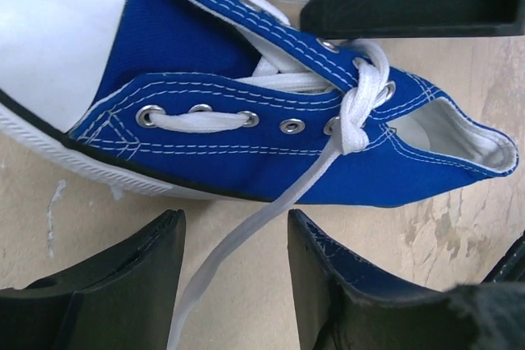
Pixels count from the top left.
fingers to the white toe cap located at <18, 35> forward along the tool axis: 0.4 in
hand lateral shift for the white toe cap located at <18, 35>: left: 2.3 in
